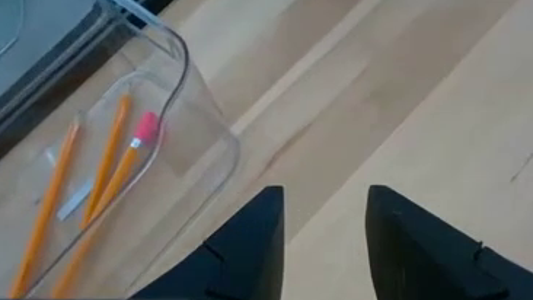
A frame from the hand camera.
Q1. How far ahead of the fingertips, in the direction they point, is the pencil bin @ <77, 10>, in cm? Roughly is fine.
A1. About 33 cm

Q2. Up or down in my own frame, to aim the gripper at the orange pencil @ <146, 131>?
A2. Down

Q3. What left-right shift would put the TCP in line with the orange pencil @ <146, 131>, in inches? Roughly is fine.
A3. Left 5 in

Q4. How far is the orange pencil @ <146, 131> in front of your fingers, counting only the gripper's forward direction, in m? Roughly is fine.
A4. About 0.25 m

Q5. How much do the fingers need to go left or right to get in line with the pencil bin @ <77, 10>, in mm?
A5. Left 192 mm

